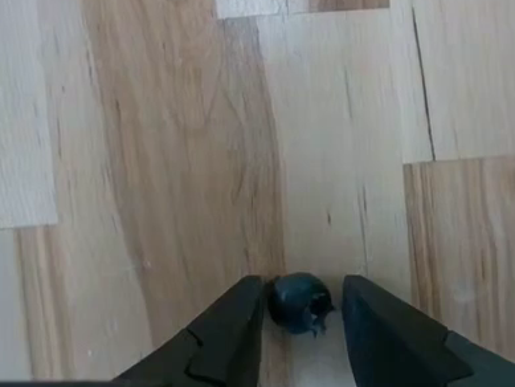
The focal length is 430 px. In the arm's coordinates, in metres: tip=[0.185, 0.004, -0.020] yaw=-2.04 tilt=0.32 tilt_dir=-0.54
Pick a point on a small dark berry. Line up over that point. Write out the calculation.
Small dark berry: pixel (299, 305)
Spot straight below the gripper: (310, 297)
Error right in the image ≈ -0.004 m
Error up in the image ≈ -0.001 m
Image right, in the arm's axes = (cos(yaw), sin(yaw)) = (cos(-2.04), sin(-2.04)) = (-0.452, -0.892)
Image up, in the arm's axes = (-sin(yaw), cos(yaw)) = (0.892, -0.452)
Move = error right * image right + error up * image up = -0.004 * (-0.452, -0.892) + (-0.001) * (0.892, -0.452) = (0.001, 0.004) m
Goal = tip + move = (0.185, 0.004) + (0.001, 0.004) = (0.186, 0.008) m
Length of the move = sqrt(0.001^2 + 0.004^2) = 0.004 m
Lined up to begin with (within 0.02 m)? 0.004 < 0.02, so yes
